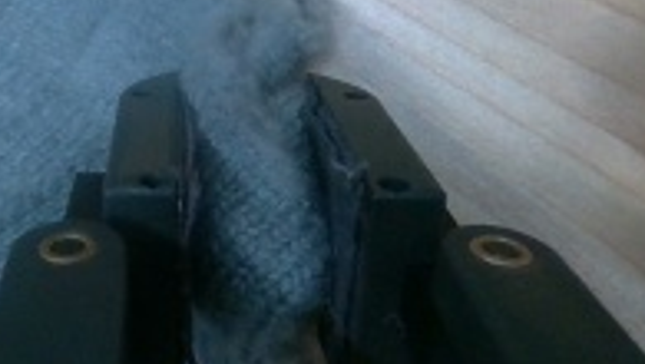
Point (332, 61) from point (289, 91), distance, in millimeters? Answer in JSON.
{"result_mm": 27}
How far are point (77, 150) and point (61, 114) from each other, in millimeters? Answer in JSON.
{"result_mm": 7}
checking depth order, point (332, 61) or point (127, 143) nearer the camera? Answer in JSON.
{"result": "point (127, 143)"}
